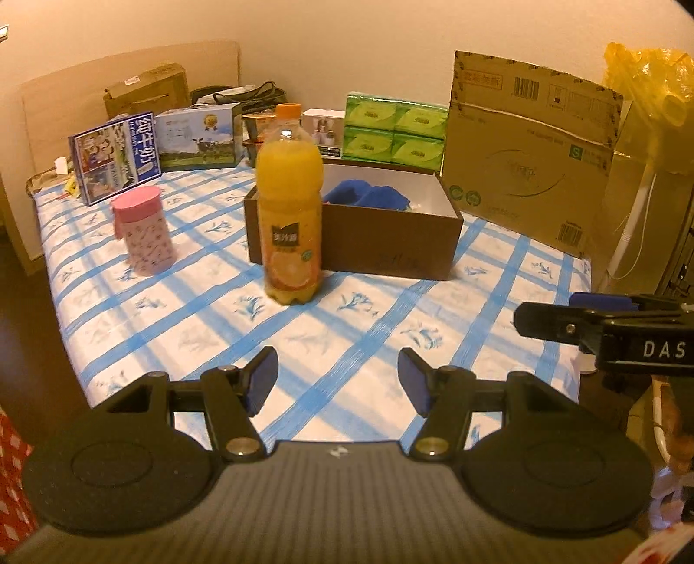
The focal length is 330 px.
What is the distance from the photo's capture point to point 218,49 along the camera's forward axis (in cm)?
150.9

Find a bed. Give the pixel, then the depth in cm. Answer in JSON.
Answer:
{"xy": [129, 313], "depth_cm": 41.9}

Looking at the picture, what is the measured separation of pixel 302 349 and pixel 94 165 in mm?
831

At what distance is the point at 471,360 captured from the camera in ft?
1.278

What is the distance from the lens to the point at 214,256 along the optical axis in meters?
0.553

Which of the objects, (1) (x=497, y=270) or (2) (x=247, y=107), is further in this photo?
(2) (x=247, y=107)

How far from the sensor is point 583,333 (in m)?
0.118

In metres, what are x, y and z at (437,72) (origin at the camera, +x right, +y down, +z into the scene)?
(0.400, -0.821, 1.082)

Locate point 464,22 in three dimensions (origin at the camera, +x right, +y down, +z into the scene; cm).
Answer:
(48.6, -97.6, 89.7)

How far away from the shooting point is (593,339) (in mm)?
108

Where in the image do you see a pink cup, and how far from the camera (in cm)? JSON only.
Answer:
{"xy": [145, 234], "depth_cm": 46.0}

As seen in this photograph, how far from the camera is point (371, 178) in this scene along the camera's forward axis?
677 mm

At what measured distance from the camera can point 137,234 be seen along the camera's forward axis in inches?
17.79

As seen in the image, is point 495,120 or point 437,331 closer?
point 437,331

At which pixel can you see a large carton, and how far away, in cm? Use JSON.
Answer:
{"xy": [528, 152], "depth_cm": 58.4}

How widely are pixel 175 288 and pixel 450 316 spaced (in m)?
0.430

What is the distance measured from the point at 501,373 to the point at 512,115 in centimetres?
54.1

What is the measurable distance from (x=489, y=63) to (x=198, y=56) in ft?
5.455

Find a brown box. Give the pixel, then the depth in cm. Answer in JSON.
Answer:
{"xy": [390, 242], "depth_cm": 49.4}

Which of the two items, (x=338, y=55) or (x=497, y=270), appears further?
(x=338, y=55)

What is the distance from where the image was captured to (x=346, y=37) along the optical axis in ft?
3.999
